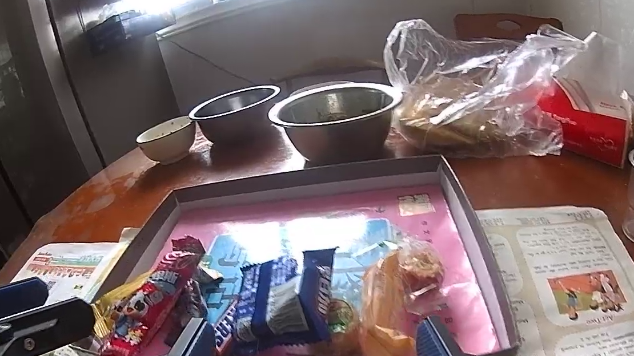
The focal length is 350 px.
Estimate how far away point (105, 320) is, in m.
0.222
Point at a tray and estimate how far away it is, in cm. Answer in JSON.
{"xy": [422, 172], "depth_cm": 34.2}
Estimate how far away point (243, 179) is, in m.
0.368
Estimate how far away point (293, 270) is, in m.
0.203
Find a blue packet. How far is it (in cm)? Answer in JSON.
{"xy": [282, 306], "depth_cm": 18.6}
